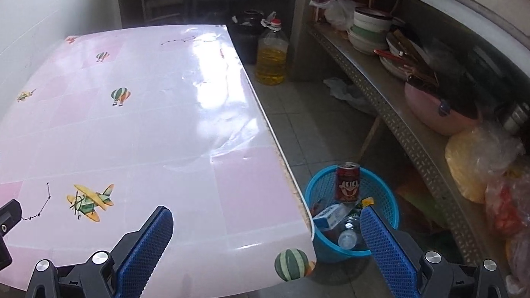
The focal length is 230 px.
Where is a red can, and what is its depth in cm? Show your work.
Location: (347, 182)
Opposite edges: (346, 203), (348, 162)
Size in the image = √((348 − 346)² + (203 − 162)²) = 41 px
Physical size ≈ 9.9 cm
Depth = focal length × physical size / size in the image = 230 × 9.9 / 41 = 55.5 cm
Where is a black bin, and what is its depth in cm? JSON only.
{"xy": [248, 34], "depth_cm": 112.5}
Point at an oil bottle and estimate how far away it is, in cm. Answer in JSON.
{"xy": [271, 57], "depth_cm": 107.5}
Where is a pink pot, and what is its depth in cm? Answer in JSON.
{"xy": [440, 108], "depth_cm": 36.6}
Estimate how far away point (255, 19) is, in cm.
110.3
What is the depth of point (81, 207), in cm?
17.7
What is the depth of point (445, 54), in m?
0.55
